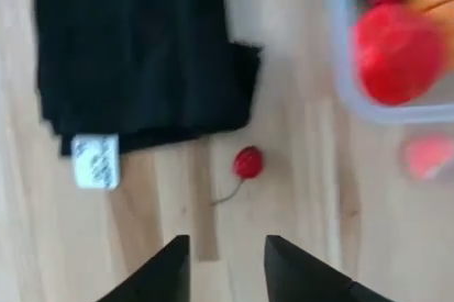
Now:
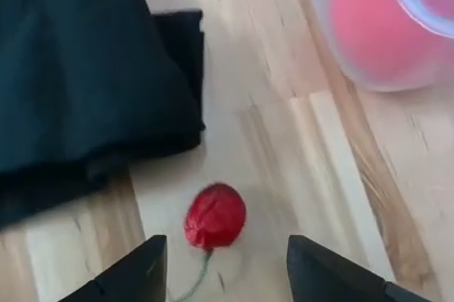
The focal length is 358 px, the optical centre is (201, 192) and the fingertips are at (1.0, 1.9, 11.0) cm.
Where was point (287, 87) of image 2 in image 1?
[305, 94]
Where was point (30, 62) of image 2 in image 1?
[165, 68]
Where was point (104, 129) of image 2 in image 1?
[199, 116]
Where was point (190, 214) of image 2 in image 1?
[236, 160]
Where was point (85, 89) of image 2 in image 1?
[193, 93]
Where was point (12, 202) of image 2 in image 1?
[148, 136]
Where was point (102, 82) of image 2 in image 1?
[201, 92]
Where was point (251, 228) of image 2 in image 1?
[267, 171]
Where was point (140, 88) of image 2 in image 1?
[219, 97]
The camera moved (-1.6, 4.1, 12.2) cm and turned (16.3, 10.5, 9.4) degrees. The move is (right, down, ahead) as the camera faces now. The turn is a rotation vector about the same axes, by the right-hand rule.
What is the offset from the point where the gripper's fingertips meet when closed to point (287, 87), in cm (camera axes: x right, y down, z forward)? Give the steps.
Match in image 1: (305, 94)
Lens distortion: small
Without the rotation = (305, 94) rotated by (-16.3, -10.5, -9.4) degrees = (226, 190)
Shift in y = 190 - 87 = 103 px
Pixels from centre = 190 - 192 = -2 px
Depth = (focal length * move down - pixels from centre * move ahead) / shift = (358 * 4.1 - (-2) * 12.2) / 103 = (1467.8 - (-24.4)) / 103 = 1492.2 / 103 = 14.5 cm
Right of the camera = (x - centre x) * depth / focal length = (287 - 201) * 14.5 / 358 = 3.5 cm
Down from the camera = (y - centre y) * depth / focal length = (87 - 192) * 14.5 / 358 = -4.3 cm
From the fingertips = (right, down, depth) - fingertips = (3.5, -4.3, 14.5) - (1.0, 1.9, 11.0) = (2.5, -6.2, 3.5) cm
Between the fingers? no
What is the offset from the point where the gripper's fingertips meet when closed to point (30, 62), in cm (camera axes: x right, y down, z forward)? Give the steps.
Match in image 1: (165, 68)
Lens distortion: small
Without the rotation = (165, 68) rotated by (-16.3, -10.5, -9.4) degrees = (89, 184)
Shift in y = 184 - 62 = 122 px
Pixels from centre = 184 - 192 = -8 px
Depth = (focal length * move down - pixels from centre * move ahead) / shift = (358 * 4.1 - (-8) * 12.2) / 122 = (1467.8 - (-97.6)) / 122 = 1565.4 / 122 = 12.8 cm
Right of the camera = (x - centre x) * depth / focal length = (30 - 201) * 12.8 / 358 = -6.1 cm
Down from the camera = (y - centre y) * depth / focal length = (62 - 192) * 12.8 / 358 = -4.6 cm
From the fingertips = (right, down, depth) - fingertips = (-6.1, -4.6, 12.8) - (1.0, 1.9, 11.0) = (-7.1, -6.5, 1.8) cm
Between the fingers? no
